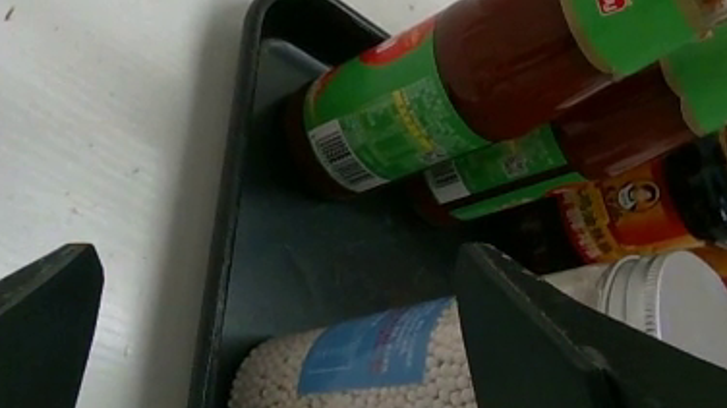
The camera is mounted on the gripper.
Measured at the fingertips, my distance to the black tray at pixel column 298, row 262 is 151 millimetres.
